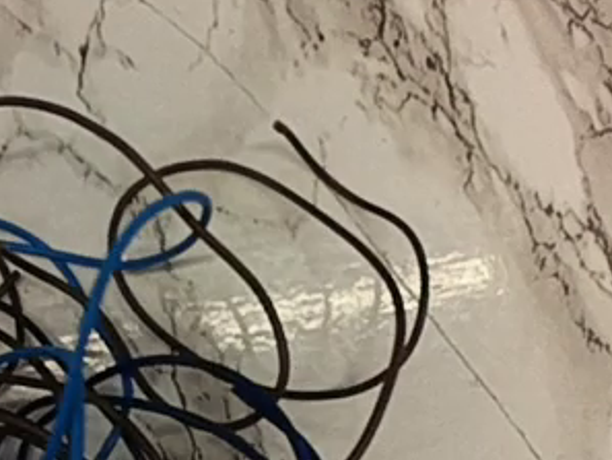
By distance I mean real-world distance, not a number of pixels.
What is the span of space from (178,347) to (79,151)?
0.048m

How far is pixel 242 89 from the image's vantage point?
15.8cm

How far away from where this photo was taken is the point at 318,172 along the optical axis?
157 millimetres

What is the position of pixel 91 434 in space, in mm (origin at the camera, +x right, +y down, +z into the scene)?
(-43, 42, 136)

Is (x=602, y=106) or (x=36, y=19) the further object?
(x=602, y=106)

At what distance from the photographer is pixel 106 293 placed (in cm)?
14.4

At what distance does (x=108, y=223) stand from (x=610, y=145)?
0.126 metres

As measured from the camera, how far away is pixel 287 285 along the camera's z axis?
15.2 centimetres

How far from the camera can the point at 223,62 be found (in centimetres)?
15.8

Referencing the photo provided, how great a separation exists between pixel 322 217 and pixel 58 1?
0.079 m

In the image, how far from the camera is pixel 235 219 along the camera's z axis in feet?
0.499

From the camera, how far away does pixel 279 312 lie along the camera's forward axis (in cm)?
15.0

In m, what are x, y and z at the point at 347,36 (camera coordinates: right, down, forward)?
(0.010, -0.046, 0.165)

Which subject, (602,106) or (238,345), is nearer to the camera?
(238,345)

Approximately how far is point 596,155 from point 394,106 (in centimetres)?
5.5

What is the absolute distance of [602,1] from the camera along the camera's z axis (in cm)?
18.3

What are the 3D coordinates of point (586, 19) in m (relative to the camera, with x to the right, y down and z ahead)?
(0.077, -0.058, 0.180)

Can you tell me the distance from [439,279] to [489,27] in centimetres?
6.6

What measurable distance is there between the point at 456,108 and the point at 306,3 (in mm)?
43

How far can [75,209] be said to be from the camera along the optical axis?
146mm

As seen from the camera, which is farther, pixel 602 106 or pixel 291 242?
pixel 602 106
